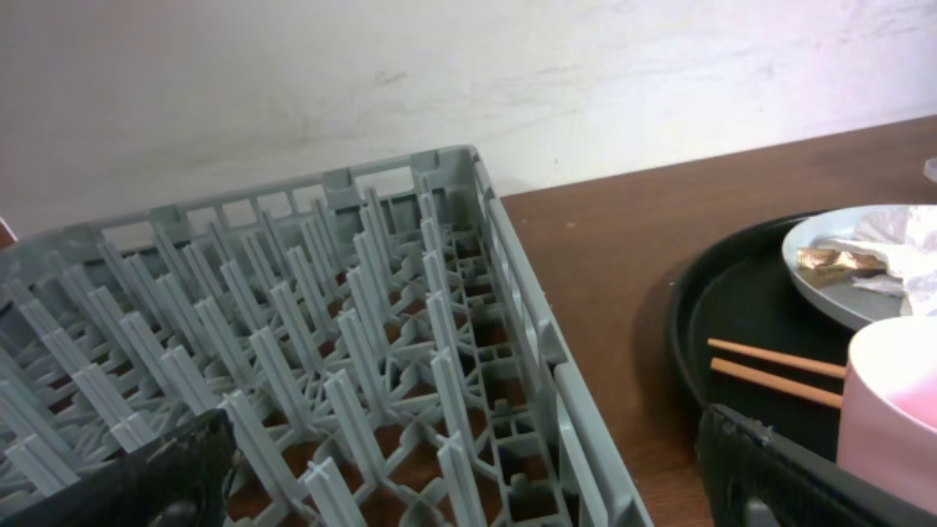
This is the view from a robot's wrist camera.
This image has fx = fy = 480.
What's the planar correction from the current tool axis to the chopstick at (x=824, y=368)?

22.4 cm right / 11.6 cm down

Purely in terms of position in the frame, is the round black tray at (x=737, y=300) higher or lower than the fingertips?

Higher

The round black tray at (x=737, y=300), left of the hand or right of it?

Right

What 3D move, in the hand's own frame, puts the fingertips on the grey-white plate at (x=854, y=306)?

27.5 cm right / 10.3 cm down / 21.9 cm forward

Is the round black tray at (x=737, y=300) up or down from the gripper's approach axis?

Down

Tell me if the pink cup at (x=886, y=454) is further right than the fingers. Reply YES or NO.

YES

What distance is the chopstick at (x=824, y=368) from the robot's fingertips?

About 30.2 cm

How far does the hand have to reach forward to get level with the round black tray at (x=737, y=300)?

About 24.6 cm

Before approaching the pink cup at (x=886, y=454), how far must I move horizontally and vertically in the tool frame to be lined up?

16.1 cm right / 7.3 cm down

